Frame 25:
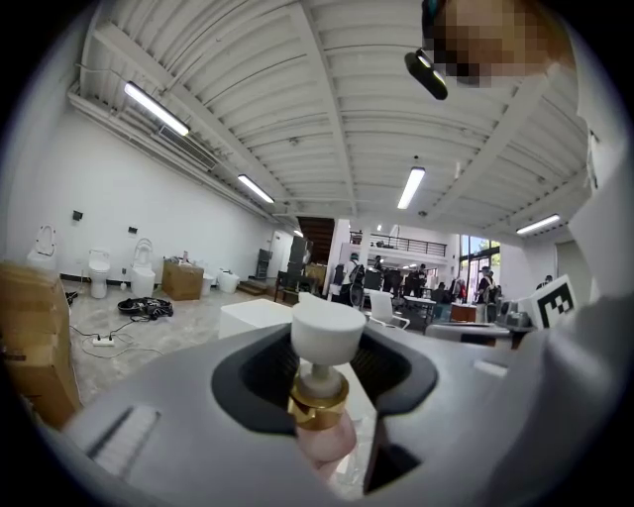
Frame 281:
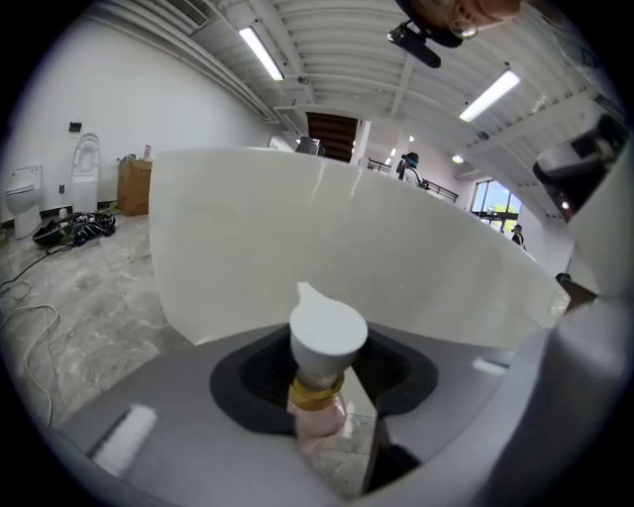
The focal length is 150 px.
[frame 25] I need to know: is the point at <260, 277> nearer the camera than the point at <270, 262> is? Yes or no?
yes
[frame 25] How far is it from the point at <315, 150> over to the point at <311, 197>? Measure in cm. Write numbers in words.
one hundred fifty-four centimetres
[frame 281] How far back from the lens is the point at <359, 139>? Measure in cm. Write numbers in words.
two hundred seventy-four centimetres
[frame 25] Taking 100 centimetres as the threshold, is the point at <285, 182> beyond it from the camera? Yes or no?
yes
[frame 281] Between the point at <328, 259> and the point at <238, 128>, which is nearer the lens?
the point at <328, 259>
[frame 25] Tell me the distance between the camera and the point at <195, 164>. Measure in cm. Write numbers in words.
two hundred thirteen centimetres
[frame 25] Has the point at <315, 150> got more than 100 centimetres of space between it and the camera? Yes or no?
yes
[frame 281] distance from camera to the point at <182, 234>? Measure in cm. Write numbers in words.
forty-nine centimetres
